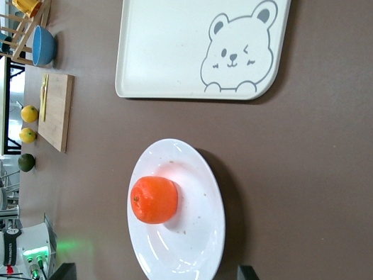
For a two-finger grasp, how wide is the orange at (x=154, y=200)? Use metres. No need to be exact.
0.07 metres
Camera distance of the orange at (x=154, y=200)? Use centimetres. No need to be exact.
39 centimetres
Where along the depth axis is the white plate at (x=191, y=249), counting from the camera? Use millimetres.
399 millimetres
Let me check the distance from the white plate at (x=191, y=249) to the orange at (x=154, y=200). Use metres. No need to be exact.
0.09 metres
